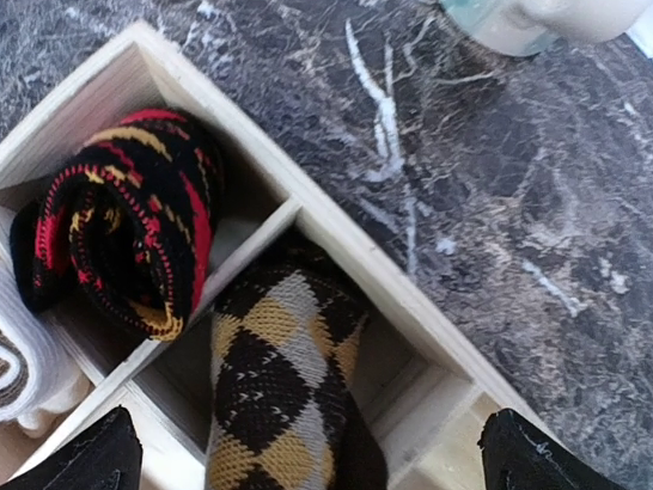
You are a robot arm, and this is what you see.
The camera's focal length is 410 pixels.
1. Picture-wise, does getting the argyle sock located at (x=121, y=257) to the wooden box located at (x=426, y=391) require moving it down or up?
down
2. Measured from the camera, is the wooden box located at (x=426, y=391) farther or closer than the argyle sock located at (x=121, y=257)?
farther
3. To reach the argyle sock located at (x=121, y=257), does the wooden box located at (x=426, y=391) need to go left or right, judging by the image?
left
